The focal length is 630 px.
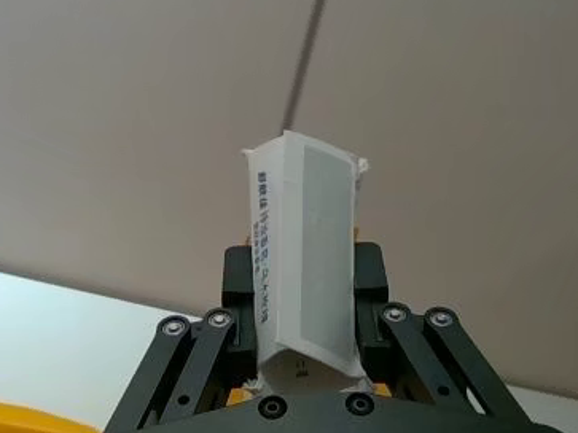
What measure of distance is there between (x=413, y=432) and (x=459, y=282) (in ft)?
1.47

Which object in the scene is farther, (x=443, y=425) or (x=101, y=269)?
(x=101, y=269)

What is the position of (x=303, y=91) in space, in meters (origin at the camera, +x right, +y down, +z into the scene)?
(0.010, -0.093, 0.460)

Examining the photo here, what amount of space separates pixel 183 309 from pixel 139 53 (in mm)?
244

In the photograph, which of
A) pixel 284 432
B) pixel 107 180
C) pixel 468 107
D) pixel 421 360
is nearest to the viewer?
pixel 284 432

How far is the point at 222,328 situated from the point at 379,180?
14.19 inches

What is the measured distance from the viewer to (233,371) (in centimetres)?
15.2

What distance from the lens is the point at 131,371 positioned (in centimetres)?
51.3

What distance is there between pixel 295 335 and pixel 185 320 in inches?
1.05

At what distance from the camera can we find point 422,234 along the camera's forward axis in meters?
0.52

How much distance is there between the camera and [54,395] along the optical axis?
0.47m

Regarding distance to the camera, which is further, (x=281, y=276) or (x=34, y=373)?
(x=34, y=373)

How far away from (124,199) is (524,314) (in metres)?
0.36

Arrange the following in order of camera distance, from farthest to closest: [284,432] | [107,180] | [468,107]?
1. [107,180]
2. [468,107]
3. [284,432]

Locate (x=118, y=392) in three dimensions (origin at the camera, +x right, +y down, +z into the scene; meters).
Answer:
(-0.134, 0.138, 0.494)

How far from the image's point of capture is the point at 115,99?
47.5 centimetres

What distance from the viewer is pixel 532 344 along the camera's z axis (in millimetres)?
586

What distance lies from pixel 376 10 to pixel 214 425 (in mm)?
362

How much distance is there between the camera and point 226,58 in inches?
17.85

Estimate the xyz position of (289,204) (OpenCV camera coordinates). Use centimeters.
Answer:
(0.0, -0.3, 15.7)

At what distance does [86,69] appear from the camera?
0.46 metres

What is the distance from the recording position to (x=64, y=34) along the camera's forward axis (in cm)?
44.9

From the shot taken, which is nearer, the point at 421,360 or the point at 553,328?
the point at 421,360
